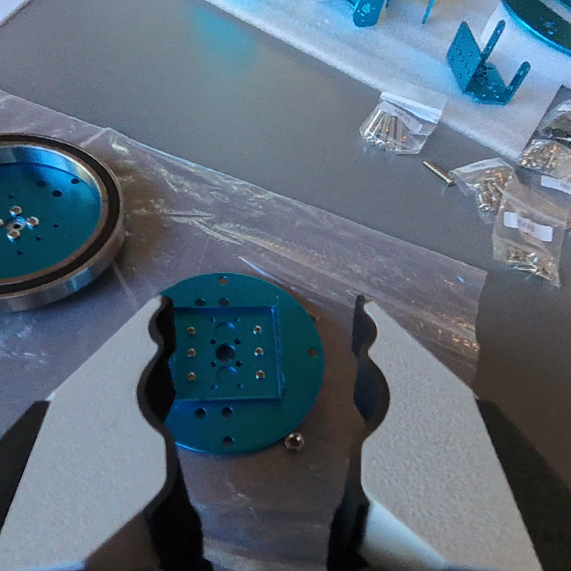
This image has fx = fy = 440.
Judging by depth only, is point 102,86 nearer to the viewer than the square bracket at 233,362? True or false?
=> false
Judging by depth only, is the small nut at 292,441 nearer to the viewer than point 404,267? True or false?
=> true
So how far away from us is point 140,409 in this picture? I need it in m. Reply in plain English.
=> From where the picture was taken, point 140,409 is about 0.085m away.
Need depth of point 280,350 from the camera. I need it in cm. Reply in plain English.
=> Measured from the camera, point 280,350 is 17.5cm away.
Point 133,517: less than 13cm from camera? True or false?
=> true
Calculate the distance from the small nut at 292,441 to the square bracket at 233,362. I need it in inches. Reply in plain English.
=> Going straight from the small nut at 292,441 to the square bracket at 233,362 covers 1.5in.
